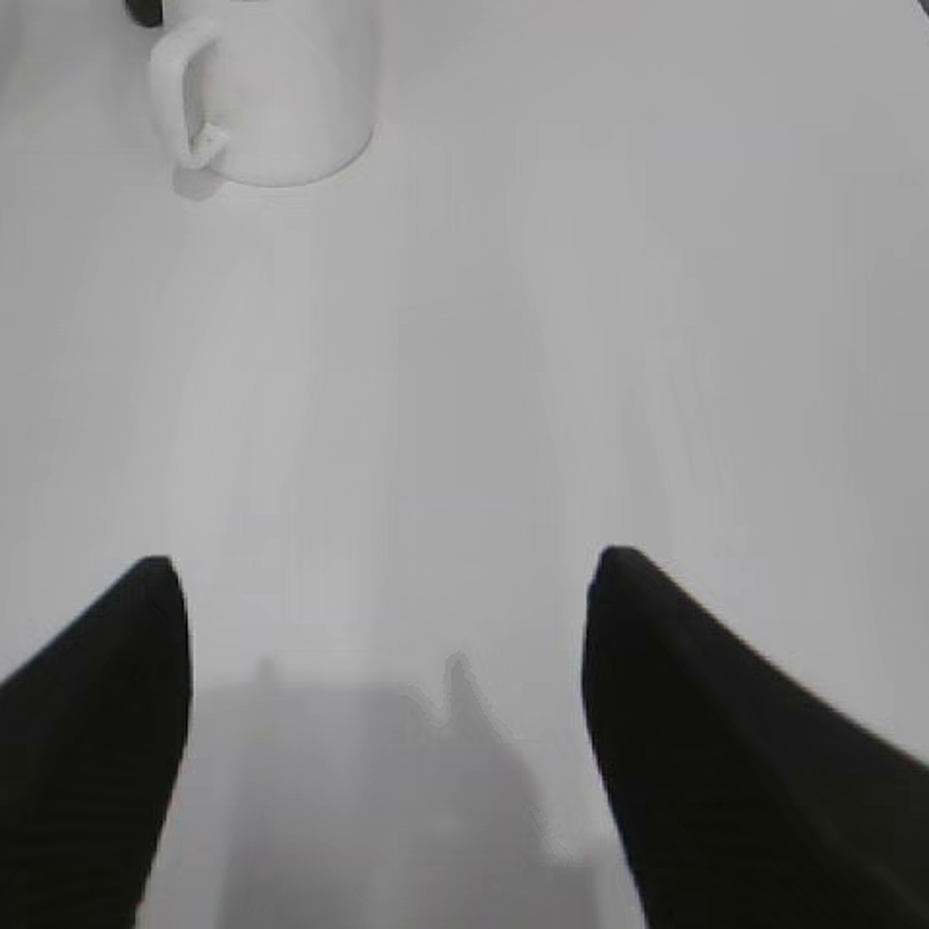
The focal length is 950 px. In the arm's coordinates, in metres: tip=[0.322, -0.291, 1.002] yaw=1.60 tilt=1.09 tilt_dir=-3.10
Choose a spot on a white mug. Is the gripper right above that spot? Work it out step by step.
White mug: pixel (273, 88)
Where the gripper would land: (402, 908)
Gap right in the picture: about -0.042 m
Gap up in the picture: about 0.271 m
Picture right, in the arm's axes = (cos(yaw), sin(yaw)) = (cos(1.60), sin(1.60)) = (-0.029, 1.000)
Picture up, in the arm's axes = (-sin(yaw), cos(yaw)) = (-1.000, -0.029)
Move = gap right * picture right + gap up * picture up = -0.042 * (-0.029, 1.000) + 0.271 * (-1.000, -0.029) = (-0.270, -0.050) m
Goal = tip + move = (0.322, -0.291) + (-0.270, -0.050) = (0.052, -0.341) m
Length of the move = sqrt((-0.270)^2 + (-0.050)^2) = 0.275 m
Lined up (within 0.02 m)? 0.275 >= 0.02, so no
